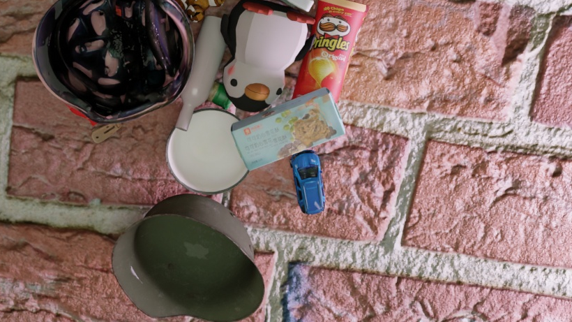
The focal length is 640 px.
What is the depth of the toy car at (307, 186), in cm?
115.3
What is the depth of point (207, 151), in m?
1.088
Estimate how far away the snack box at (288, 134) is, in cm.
105.1
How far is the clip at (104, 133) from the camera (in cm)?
113.5
